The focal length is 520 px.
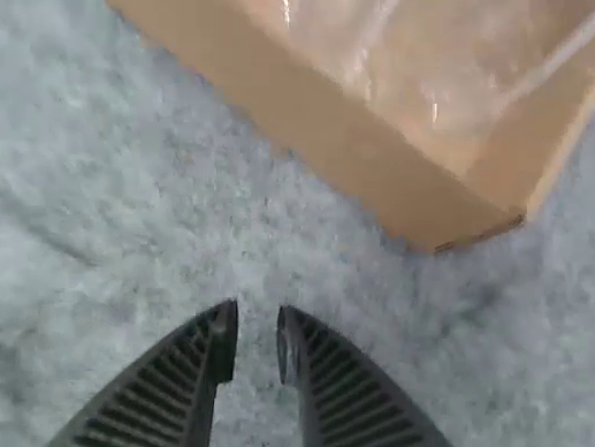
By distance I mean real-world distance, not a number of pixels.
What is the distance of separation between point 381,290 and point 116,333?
0.088m

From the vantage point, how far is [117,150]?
17.5 centimetres

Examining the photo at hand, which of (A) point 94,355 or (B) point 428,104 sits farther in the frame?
(B) point 428,104

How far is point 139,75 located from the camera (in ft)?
0.607

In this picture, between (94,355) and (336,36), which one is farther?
(336,36)

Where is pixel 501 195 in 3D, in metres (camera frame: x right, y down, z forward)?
(0.063, -0.009, 0.160)

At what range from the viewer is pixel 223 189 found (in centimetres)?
18.0

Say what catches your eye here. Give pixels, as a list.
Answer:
- clear bottle bodies (426, 25)

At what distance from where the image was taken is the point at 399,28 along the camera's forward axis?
22.3 centimetres

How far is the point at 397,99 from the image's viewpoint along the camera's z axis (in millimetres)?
213

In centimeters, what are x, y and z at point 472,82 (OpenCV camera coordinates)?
(7.4, -5.9, 22.0)

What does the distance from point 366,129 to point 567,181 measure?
10.9 cm

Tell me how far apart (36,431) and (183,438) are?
8.3 cm

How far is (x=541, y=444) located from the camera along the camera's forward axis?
0.179 meters

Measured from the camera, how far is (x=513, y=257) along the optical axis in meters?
0.198

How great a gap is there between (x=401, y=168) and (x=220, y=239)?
0.064m

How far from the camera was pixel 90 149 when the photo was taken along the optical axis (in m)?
0.173
